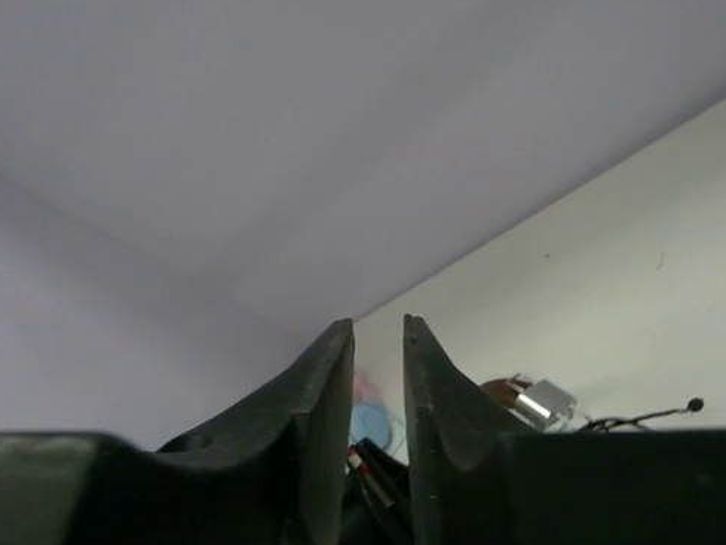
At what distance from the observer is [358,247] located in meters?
0.96

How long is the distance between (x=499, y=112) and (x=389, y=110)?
14.0cm

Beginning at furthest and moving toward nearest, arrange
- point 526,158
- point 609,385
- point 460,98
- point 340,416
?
point 526,158
point 460,98
point 609,385
point 340,416

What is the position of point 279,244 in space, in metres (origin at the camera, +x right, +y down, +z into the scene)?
(-0.136, -0.047, 0.982)

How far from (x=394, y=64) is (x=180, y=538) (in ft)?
2.34

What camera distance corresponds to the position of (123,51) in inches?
29.32

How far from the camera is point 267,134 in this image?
813 millimetres

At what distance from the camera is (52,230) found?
3.125 feet

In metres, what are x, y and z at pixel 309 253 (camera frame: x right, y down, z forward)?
(-0.088, -0.033, 0.987)

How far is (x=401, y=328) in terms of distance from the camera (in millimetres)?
940

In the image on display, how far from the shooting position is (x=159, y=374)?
96.6 cm

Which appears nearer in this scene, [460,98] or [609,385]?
[609,385]

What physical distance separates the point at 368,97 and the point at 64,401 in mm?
605

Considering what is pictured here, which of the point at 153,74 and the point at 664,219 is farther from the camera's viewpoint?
the point at 153,74

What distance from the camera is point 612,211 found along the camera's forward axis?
2.298 ft

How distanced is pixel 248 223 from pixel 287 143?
18.6 cm

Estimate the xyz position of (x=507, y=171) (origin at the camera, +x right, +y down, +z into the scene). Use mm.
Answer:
(199, -139, 796)

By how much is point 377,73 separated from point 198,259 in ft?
1.64

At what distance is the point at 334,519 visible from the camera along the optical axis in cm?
10.6

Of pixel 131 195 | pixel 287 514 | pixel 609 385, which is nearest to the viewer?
pixel 287 514

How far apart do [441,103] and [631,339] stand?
14.33 inches

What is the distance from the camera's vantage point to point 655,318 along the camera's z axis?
572mm

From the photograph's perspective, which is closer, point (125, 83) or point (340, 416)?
point (340, 416)
